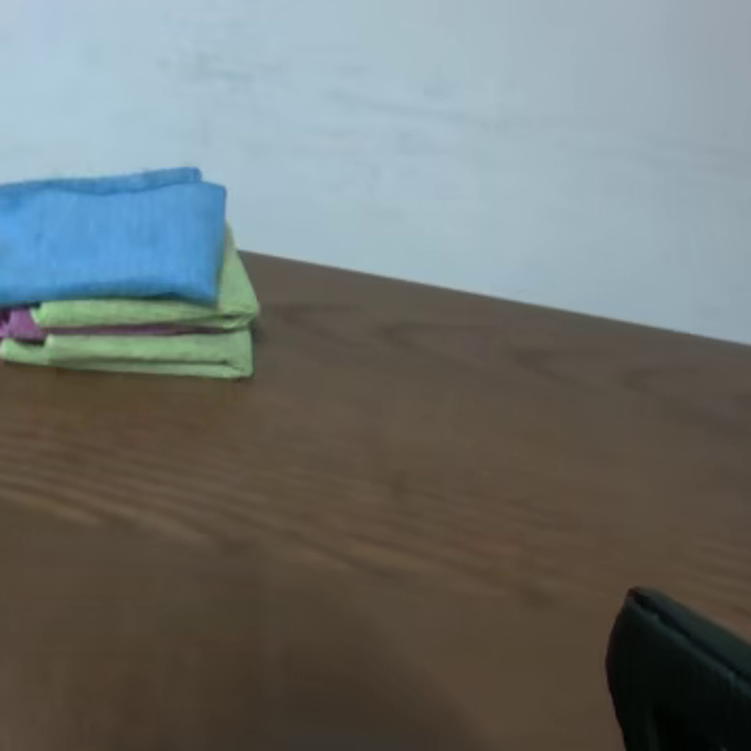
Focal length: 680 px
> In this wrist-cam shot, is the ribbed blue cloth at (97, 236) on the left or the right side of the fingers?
left
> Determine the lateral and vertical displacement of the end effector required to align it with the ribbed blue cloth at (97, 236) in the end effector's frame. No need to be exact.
left by 13 cm; down by 4 cm
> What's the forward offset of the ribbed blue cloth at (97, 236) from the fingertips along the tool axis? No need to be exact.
~36 cm
